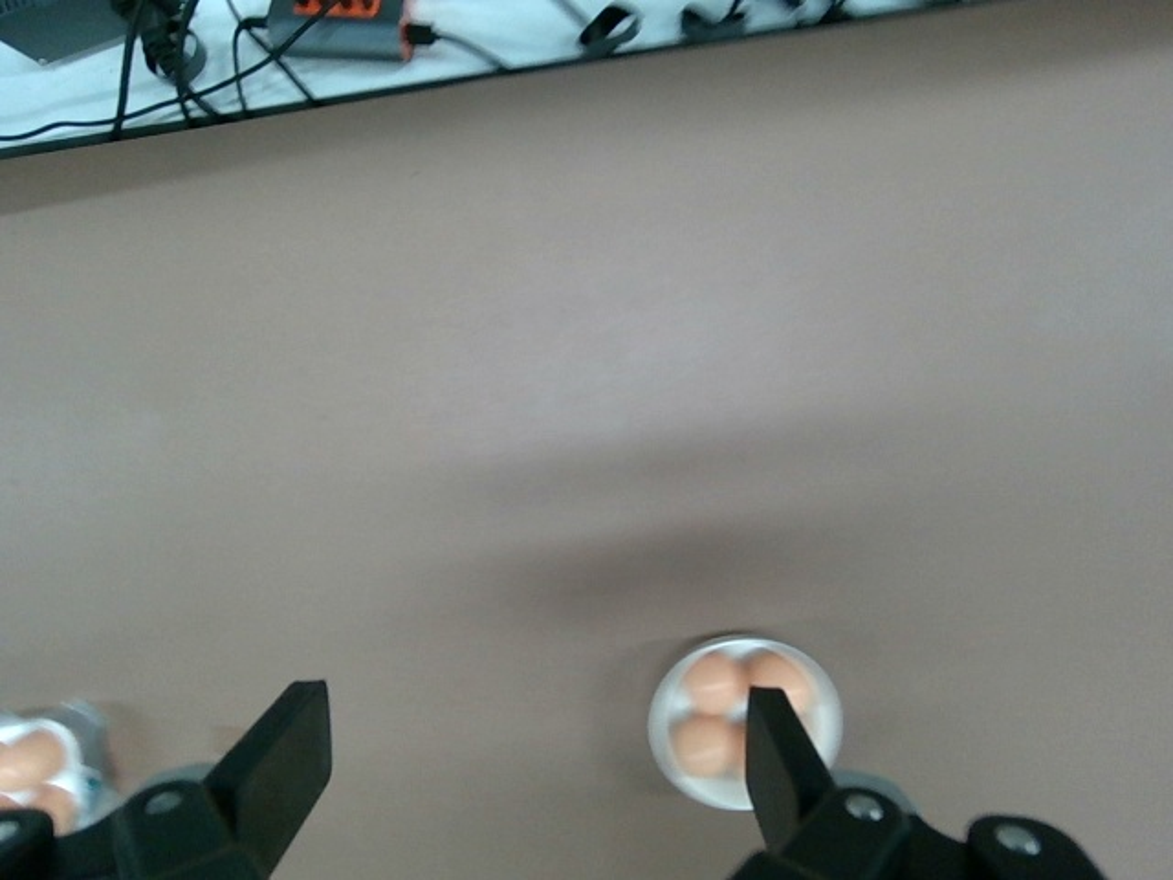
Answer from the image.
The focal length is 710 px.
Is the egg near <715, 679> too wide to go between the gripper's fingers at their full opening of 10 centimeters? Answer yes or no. No
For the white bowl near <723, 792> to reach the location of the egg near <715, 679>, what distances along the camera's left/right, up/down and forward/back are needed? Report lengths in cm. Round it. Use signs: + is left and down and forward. (1, -8, -2)
